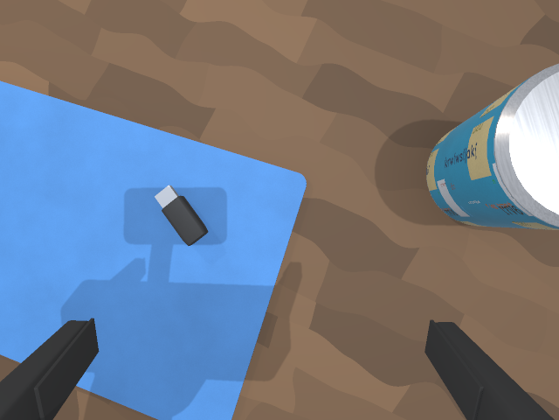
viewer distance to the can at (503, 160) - 154 mm
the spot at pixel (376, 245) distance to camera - 264 mm
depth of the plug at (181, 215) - 268 mm
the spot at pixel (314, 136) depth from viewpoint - 271 mm
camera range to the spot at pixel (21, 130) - 297 mm
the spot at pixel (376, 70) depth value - 267 mm
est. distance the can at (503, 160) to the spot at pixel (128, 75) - 273 mm
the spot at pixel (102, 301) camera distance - 285 mm
